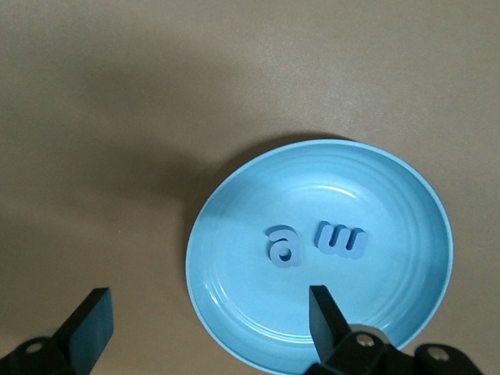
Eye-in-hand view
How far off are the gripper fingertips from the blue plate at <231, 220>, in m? About 0.091 m.
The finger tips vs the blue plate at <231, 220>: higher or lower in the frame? Lower.
